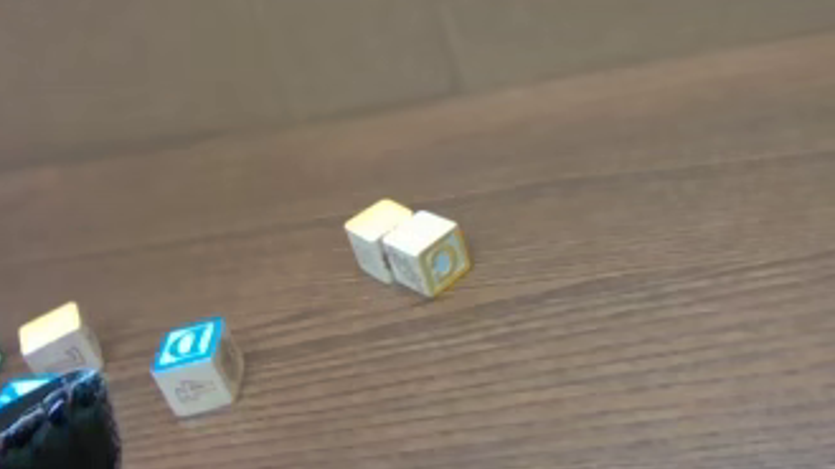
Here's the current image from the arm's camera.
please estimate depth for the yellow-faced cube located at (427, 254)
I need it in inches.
Somewhere near 16.3 inches.
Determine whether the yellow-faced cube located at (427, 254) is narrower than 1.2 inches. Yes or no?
No.
